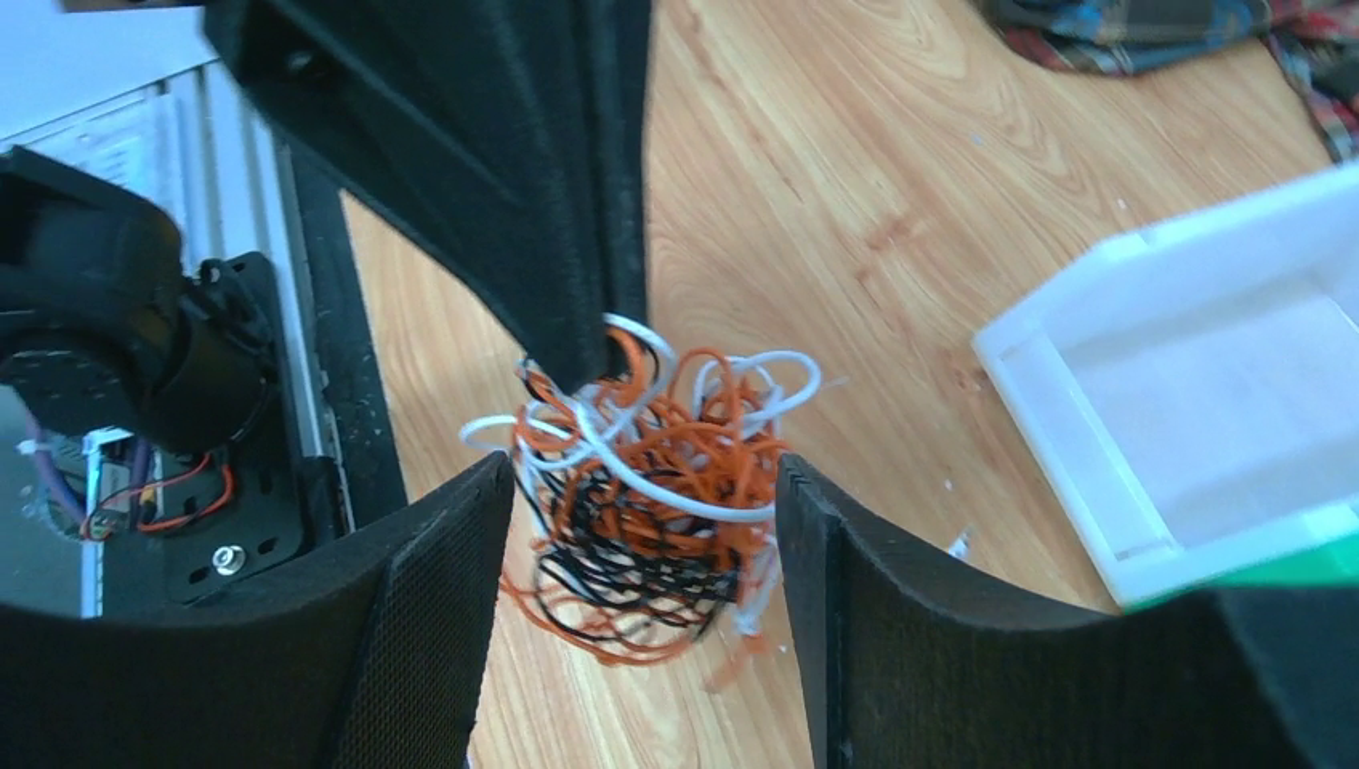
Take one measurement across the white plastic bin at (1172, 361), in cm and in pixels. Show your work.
Real size ~ 12.4 cm
Edges: (1157, 225), (1262, 563)
Apparent size = sqrt((1262 - 1157)**2 + (563 - 225)**2) = 354 px
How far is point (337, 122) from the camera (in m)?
0.12
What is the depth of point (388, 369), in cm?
37.5
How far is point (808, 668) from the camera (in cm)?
11.2
